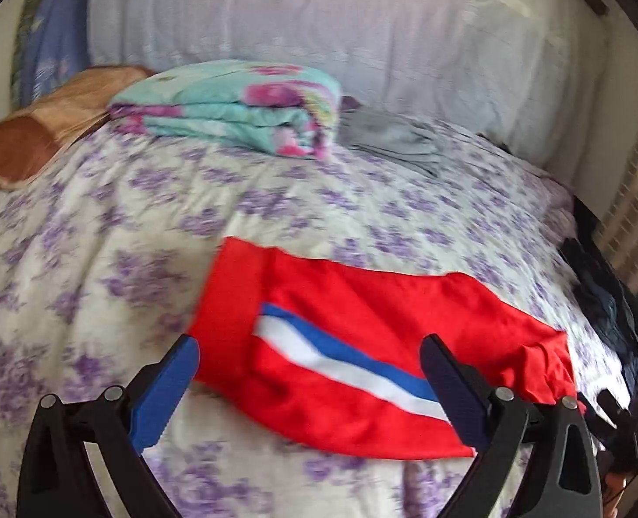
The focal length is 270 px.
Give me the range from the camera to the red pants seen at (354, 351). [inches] 7.1
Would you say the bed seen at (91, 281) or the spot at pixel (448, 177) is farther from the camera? spot at pixel (448, 177)
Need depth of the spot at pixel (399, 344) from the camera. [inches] 8.2
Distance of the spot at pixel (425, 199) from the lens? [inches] 18.3
